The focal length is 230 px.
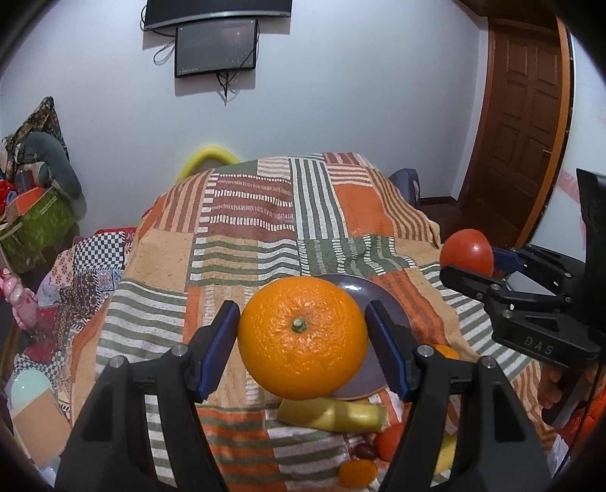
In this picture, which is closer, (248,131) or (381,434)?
(381,434)

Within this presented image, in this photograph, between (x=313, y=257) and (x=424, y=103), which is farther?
(x=424, y=103)

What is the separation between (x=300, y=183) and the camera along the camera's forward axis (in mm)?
559

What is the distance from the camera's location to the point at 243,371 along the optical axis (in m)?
0.25

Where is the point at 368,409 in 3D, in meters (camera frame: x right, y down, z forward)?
(0.064, 0.165, 0.184)

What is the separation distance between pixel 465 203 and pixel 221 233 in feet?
7.25

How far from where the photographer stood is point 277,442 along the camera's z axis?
17.5 centimetres

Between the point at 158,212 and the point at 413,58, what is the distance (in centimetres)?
167.5

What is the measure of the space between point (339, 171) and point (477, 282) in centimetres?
54.6

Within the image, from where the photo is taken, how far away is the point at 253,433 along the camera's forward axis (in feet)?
0.60

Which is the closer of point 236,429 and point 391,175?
point 236,429

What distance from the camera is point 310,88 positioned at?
3.464 feet

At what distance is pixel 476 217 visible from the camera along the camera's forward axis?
5.540 feet

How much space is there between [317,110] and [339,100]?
0.498 feet

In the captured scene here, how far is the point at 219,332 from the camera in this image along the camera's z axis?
0.08 m

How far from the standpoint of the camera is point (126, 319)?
236mm

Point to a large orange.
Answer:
(302, 338)

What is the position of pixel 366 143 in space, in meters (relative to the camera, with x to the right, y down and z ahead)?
(0.399, -0.650, 1.366)
